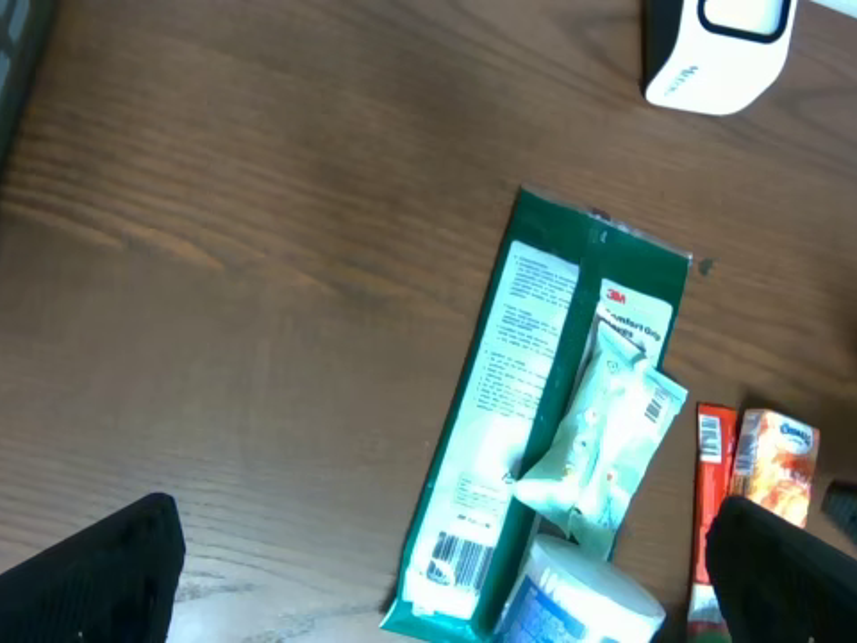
Input: the barcode near (x=461, y=556) relative to the jaws, all three axes please
Output: Right: 1.4 centimeters, down: 21.6 centimeters, forward: 18.8 centimeters
Input: Should the jaws be shifted right to match up with the packet near (x=581, y=483)?
Output: Yes
Input: would 36 centimeters of forward travel leave the gripper short of the packet near (x=581, y=483)
Output: No
